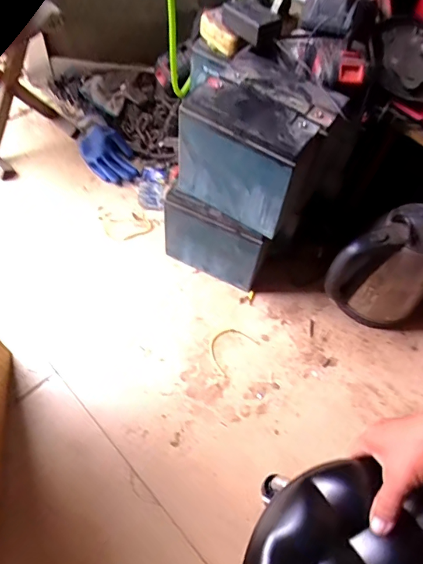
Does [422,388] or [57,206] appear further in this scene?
[57,206]

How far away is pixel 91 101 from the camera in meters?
1.041

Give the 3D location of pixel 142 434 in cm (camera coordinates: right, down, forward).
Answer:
(-10.7, 23.5, 69.9)

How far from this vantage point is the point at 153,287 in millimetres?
835

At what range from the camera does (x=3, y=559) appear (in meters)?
0.595

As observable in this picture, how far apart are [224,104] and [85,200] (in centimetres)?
43.8

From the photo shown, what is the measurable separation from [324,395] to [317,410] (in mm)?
29

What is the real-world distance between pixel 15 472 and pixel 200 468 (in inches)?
10.53

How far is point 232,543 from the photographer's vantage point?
0.636 meters

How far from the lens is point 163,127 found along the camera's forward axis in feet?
3.328

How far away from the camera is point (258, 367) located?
0.772 metres

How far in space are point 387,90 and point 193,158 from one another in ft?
1.060

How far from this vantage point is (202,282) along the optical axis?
84.6 centimetres

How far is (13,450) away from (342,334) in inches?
22.55

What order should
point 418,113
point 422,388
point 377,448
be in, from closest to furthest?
1. point 377,448
2. point 418,113
3. point 422,388

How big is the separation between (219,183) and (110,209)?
0.331 m

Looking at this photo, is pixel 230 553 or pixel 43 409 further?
pixel 43 409

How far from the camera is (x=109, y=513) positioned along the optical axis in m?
0.635

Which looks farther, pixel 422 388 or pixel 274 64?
pixel 422 388

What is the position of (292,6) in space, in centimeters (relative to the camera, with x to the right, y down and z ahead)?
(13.2, -44.9, 73.7)

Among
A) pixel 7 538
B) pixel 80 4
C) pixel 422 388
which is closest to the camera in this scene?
pixel 7 538

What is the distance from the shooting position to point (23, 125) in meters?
1.078

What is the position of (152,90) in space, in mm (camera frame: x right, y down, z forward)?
(-133, -436, 1031)
